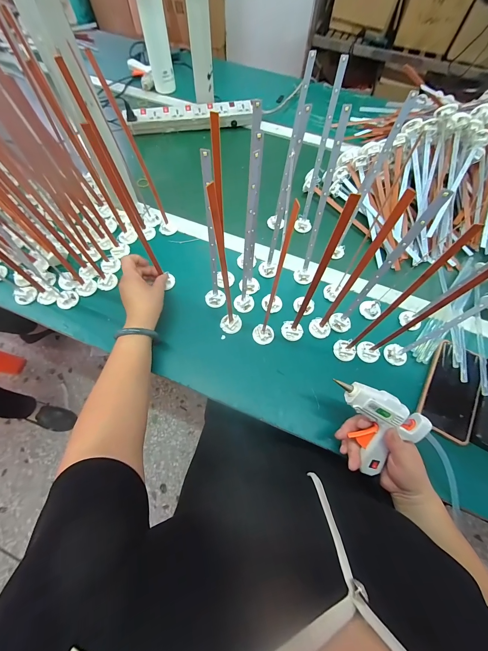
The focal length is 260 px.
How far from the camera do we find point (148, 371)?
41.9 cm

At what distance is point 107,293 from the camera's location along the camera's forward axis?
0.511 metres

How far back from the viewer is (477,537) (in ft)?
2.976

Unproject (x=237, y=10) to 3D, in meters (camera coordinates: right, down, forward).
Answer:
(-0.031, -1.595, 1.306)

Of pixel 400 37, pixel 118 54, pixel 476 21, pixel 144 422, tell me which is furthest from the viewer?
pixel 400 37

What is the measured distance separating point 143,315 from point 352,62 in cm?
173.9

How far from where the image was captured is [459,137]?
21.43 inches

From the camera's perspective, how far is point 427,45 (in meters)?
1.131

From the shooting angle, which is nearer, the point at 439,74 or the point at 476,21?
the point at 476,21

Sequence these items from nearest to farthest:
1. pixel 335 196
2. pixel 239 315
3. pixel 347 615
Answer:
pixel 347 615 → pixel 239 315 → pixel 335 196

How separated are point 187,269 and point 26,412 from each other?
0.953 meters

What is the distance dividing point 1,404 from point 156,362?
0.869 m

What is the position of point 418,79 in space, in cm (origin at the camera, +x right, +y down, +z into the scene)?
(82.7, -117.1, 122.7)

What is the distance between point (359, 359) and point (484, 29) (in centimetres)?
151.4

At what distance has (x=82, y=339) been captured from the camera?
0.472m

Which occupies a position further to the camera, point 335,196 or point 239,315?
point 335,196

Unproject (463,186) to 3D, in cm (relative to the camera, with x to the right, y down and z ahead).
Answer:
(50.2, -31.9, 59.1)

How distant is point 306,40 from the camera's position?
1.234 m

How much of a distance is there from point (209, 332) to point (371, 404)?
0.944 feet

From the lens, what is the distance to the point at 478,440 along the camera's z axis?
0.391 meters

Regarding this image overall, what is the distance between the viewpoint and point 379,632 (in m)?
0.170

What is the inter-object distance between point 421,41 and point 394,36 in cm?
12.7

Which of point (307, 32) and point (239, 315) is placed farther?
point (307, 32)
